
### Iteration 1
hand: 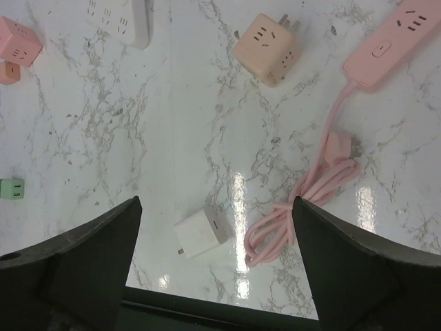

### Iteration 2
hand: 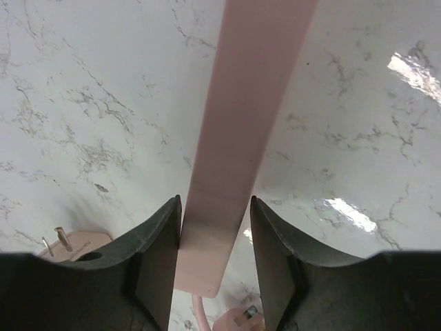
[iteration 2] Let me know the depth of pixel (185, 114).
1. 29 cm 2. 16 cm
2
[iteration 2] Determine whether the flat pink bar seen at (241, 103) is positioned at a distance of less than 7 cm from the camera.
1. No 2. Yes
1
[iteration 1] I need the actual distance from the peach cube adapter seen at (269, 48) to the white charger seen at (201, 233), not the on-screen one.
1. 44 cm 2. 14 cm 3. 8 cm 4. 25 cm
4
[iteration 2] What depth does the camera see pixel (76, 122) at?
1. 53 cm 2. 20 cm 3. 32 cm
2
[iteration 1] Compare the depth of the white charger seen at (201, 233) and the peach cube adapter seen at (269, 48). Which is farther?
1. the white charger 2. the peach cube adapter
1
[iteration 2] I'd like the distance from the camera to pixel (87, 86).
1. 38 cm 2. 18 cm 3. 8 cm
2
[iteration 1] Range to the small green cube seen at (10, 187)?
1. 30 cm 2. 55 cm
2
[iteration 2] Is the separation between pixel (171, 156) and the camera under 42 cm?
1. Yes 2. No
1
